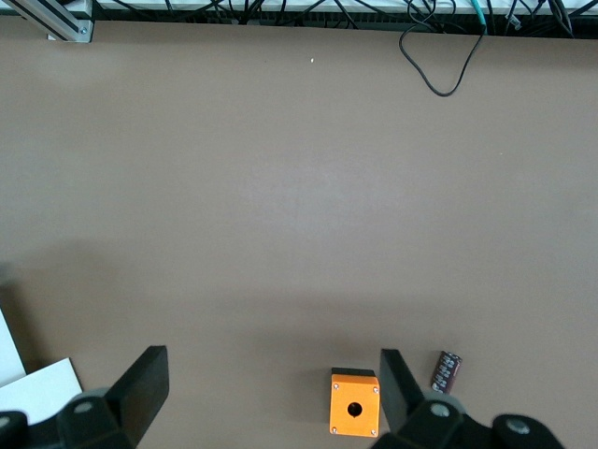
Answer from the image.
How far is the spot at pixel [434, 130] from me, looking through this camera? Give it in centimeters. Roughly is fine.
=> Its depth is about 60 centimeters.
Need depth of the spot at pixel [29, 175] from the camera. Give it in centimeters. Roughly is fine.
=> It's 64 centimeters away.
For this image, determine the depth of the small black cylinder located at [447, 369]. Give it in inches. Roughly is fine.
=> Maybe 22 inches.
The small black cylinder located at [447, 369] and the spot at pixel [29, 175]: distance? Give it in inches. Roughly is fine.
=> Roughly 31 inches in a straight line.
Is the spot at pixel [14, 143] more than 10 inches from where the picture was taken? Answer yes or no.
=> yes
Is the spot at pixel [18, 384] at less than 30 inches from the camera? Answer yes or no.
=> yes
